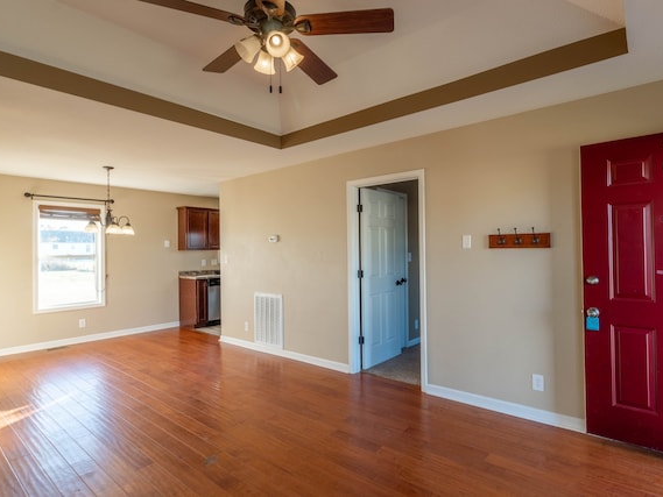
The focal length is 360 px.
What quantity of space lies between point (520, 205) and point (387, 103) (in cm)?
135

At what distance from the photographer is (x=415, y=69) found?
2.70 m

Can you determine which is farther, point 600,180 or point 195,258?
point 195,258

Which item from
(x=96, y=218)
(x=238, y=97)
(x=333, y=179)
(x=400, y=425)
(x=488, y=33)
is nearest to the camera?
(x=488, y=33)

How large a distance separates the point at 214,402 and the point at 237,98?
276 cm

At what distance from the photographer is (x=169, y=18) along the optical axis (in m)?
2.43

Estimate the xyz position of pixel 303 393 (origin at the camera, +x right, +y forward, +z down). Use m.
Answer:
(-0.26, 3.46, 1.39)

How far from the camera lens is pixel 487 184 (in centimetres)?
302

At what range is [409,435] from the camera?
103 inches

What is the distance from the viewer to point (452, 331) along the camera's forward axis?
3.22m

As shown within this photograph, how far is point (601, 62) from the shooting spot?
2.08 m

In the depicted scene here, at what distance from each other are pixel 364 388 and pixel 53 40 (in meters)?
3.62

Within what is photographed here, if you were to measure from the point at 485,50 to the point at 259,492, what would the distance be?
3.07 metres

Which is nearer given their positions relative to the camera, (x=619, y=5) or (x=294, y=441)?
(x=619, y=5)

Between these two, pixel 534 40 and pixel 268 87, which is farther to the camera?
pixel 268 87

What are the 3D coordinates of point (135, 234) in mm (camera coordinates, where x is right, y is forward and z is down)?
(-3366, 6301, -241)

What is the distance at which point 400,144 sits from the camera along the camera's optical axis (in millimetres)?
3564

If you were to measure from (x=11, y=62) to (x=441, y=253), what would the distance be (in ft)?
10.9

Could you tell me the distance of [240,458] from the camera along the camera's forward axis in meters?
2.41

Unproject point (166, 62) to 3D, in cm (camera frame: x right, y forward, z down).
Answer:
(-126, 278, -142)

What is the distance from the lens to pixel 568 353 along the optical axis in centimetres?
266

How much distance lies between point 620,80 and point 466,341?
2.18 metres

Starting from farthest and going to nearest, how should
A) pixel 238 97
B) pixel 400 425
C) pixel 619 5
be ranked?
1. pixel 238 97
2. pixel 400 425
3. pixel 619 5
